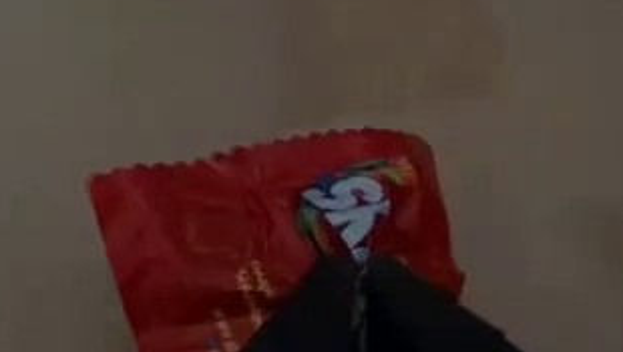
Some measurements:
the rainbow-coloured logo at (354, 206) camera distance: 12 cm.
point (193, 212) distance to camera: 12 cm.
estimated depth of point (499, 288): 13 cm.
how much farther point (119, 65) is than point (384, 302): 9 cm.
